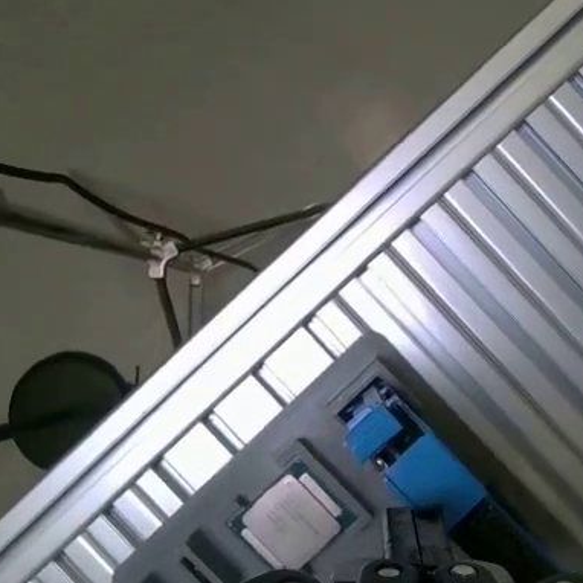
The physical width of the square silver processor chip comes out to 1.7 inches.
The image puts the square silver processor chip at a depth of 12.7 inches.
